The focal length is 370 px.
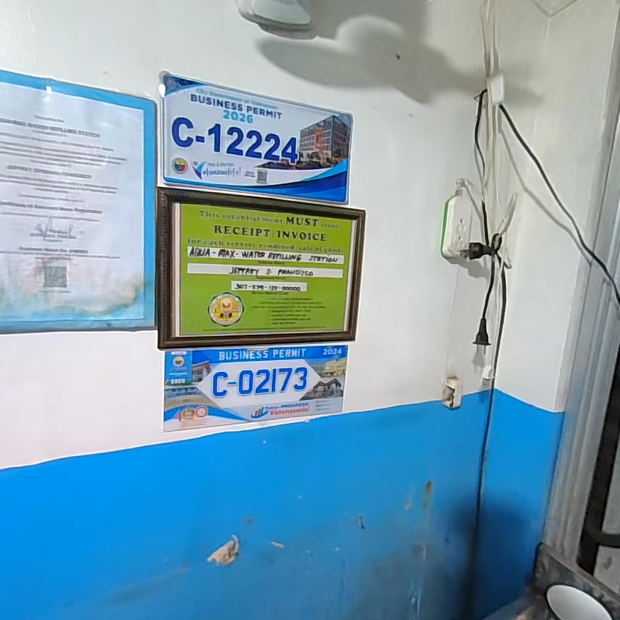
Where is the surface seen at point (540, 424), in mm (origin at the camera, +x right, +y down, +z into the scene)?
(474, 236, 764)

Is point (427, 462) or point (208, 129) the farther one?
point (427, 462)

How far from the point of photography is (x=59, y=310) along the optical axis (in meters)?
0.480

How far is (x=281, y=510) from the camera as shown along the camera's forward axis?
67.0 cm

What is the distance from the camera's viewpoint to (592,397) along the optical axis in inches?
28.73

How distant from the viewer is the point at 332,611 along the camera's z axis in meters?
0.759

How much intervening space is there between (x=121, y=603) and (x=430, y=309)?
28.07 inches

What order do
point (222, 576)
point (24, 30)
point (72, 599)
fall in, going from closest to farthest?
1. point (24, 30)
2. point (72, 599)
3. point (222, 576)

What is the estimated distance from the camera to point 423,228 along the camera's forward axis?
2.226ft

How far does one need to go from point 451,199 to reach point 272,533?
689mm

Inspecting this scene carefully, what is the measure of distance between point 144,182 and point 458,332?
2.060 feet

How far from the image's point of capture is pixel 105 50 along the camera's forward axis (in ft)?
1.510

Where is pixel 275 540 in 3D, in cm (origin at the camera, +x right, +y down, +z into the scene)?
(-6.4, 41.9, 67.5)

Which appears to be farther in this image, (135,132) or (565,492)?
(565,492)

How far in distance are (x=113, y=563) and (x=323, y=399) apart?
1.367 ft

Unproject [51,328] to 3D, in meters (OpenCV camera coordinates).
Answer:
(-0.334, 0.024, 0.479)

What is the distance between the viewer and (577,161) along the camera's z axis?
687 mm

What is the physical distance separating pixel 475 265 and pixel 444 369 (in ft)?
0.732

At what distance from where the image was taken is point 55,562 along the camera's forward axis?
54.8cm

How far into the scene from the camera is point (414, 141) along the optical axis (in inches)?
25.04

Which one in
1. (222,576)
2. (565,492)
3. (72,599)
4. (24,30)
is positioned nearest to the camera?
(24,30)

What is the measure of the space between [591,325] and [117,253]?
0.821 m
